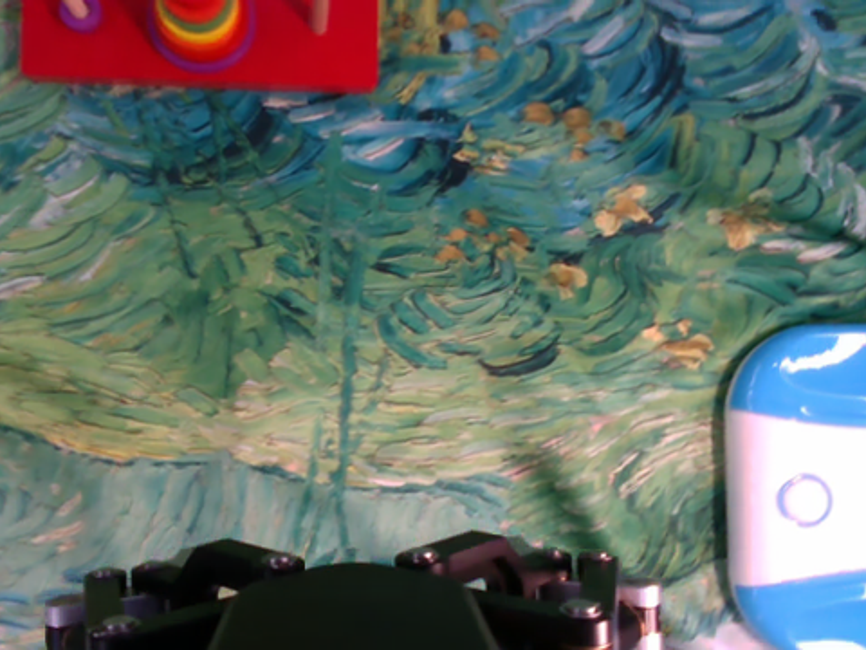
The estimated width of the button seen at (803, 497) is 0.03 m.
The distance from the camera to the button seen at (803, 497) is 0.42 m.
